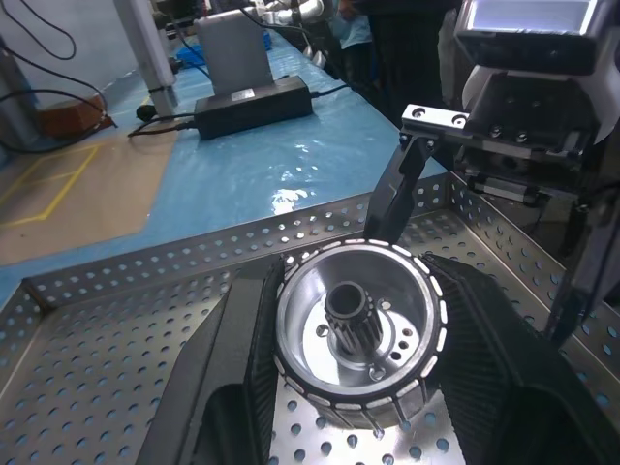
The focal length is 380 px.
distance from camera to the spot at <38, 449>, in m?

0.234 metres

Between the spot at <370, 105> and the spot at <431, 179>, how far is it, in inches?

13.2 inches

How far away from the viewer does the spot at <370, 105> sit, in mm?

639 millimetres

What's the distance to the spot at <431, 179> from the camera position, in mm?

350 millimetres

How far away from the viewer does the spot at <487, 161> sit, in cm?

17.4 centimetres

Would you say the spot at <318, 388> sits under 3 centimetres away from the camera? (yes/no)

no

